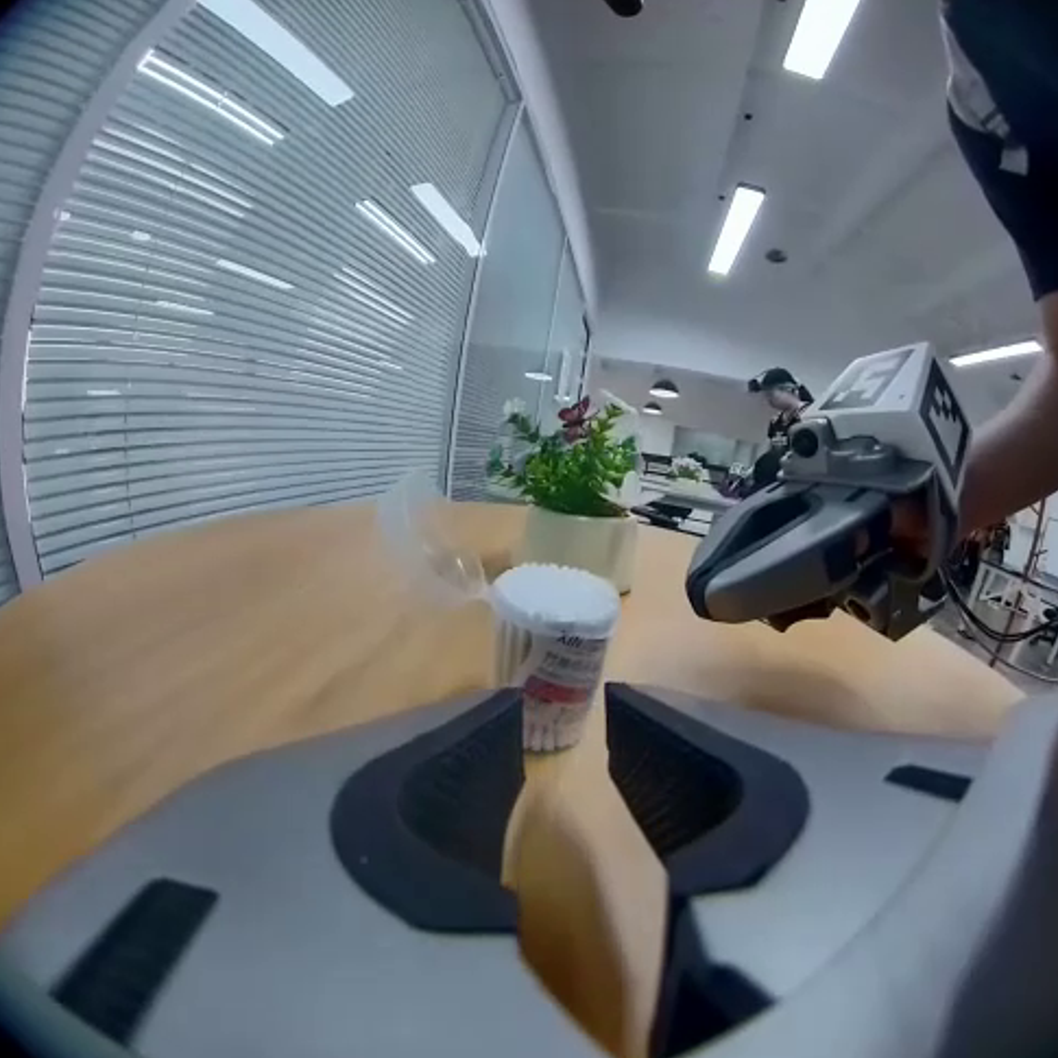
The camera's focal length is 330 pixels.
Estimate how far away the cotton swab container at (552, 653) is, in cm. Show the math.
True size ~ 4.5 cm
Opposite edges: (498, 662), (607, 651)
Size in the image = sqrt((607 - 498)**2 + (662 - 651)**2) = 110 px
Depth = focal length * true size / size in the image = 330 * 4.5 / 110 = 13.5 cm
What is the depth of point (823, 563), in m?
0.124
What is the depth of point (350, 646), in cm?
17.8
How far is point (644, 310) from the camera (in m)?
3.665
